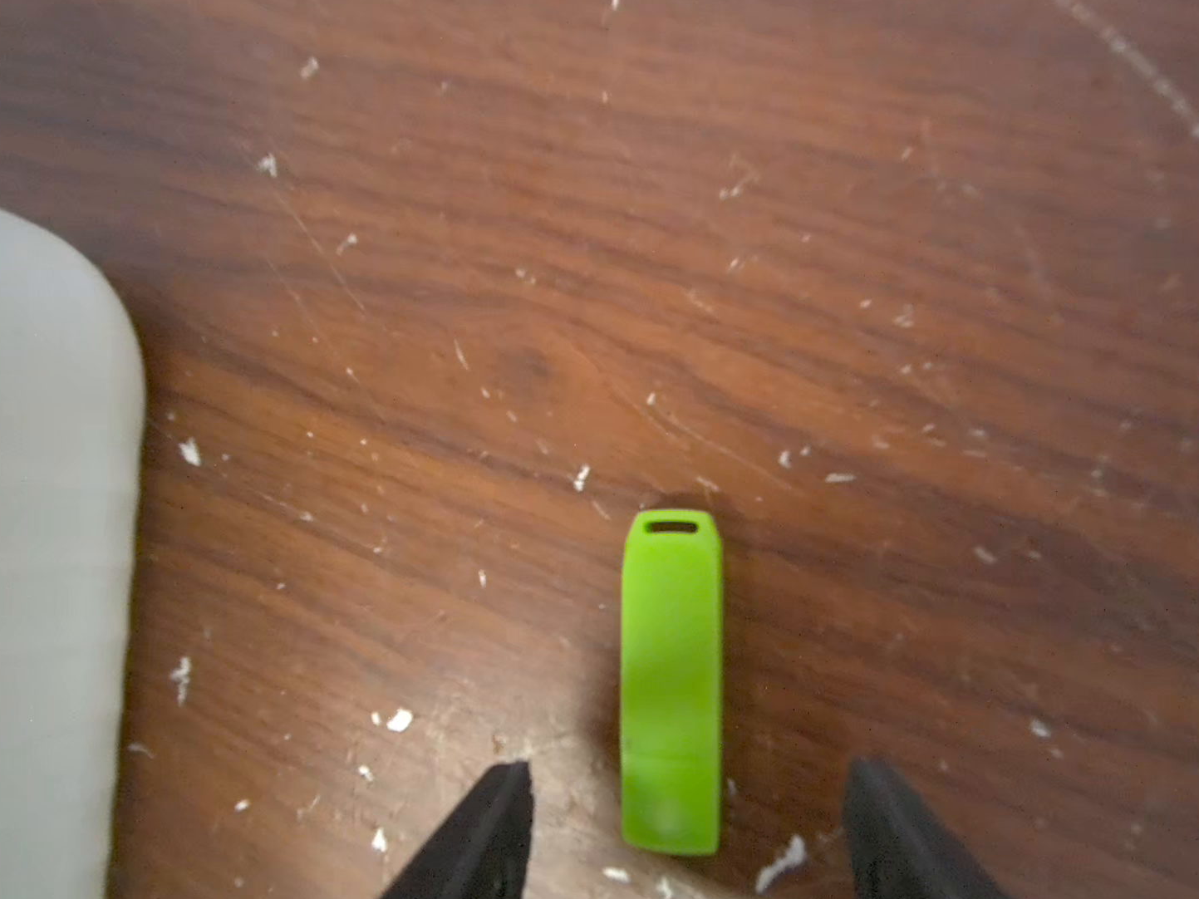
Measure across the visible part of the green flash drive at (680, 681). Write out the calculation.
Real size ≈ 1.9 cm
Edge pixels: (621, 681), (721, 682)
Size in pixels = sqrt((721 - 621)^2 + (682 - 681)^2) = 100 px
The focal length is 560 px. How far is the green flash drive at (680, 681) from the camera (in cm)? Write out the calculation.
Depth = focal length * real size / size in pixels = 560 * 1.9 / 100 = 10.6 cm
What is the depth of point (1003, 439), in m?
0.105
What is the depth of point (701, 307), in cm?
11.7
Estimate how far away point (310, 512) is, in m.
0.130
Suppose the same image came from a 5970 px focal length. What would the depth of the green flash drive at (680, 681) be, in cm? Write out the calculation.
Depth = focal length * real size / size in pixels = 5970 * 1.9 / 100 = 113.4 cm
